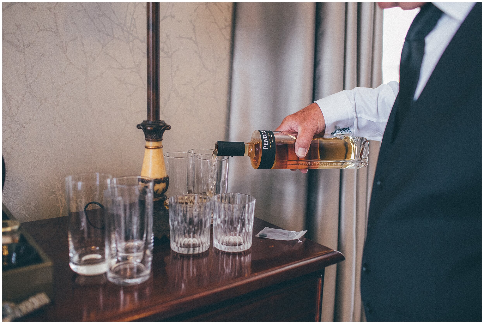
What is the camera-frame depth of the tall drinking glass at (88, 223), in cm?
59.8
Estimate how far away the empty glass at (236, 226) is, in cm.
70.7
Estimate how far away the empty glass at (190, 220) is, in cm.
68.7
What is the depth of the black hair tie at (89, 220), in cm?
60.4
